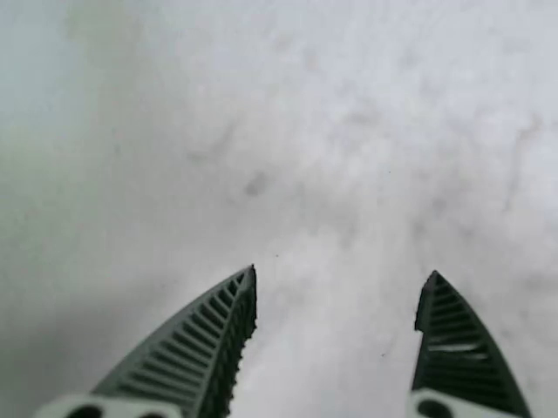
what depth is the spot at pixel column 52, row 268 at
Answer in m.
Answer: I'd estimate 0.149 metres.
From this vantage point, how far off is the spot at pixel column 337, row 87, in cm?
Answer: Depth: 14.8 centimetres.
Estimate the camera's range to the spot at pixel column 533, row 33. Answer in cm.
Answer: It's 14.6 centimetres away.
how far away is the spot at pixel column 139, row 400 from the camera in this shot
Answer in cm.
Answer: The camera is 7.7 centimetres from the spot at pixel column 139, row 400.
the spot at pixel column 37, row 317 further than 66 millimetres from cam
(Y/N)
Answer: Y.
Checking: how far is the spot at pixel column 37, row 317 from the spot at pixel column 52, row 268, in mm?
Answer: My estimate is 19 millimetres.
